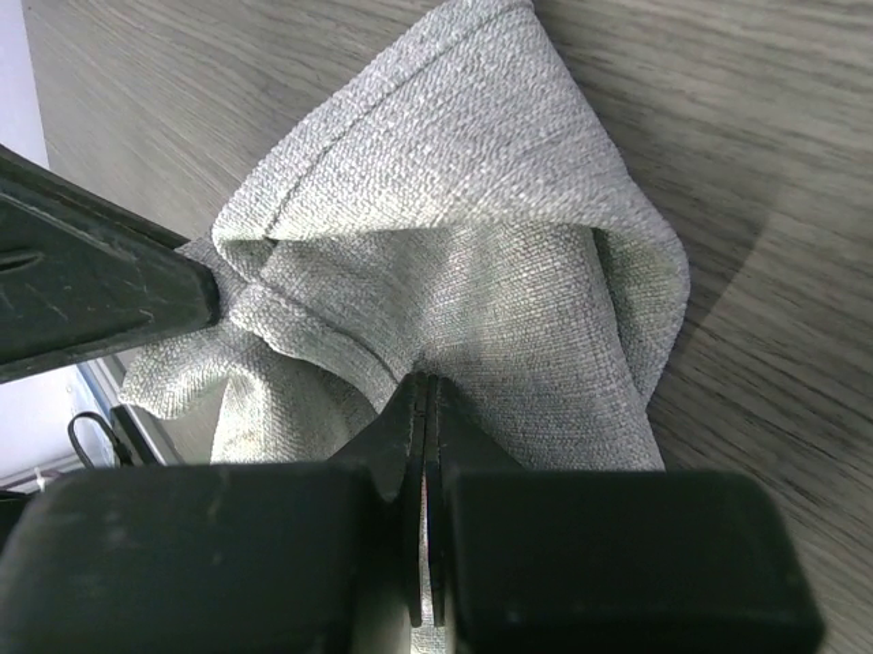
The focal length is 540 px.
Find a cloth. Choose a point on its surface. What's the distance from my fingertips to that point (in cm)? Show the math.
Where the fingertips would meet: pixel (428, 390), depth ≈ 14.9 cm
Cloth: pixel (480, 245), depth ≈ 10.6 cm
Ahead = object depth − fingertip depth = 10.6 − 14.9 = -4.3 cm
Right of the fingertips ≈ 1.1 cm
Down from the fingertips ≈ -3.4 cm
Straight-line distance = √(ahead² + right² + down²) = √((-4.3)² + 1.1² + (-3.4)²) = 5.6 cm
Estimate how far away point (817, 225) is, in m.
0.08
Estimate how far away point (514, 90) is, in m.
0.09
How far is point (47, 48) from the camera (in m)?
0.37
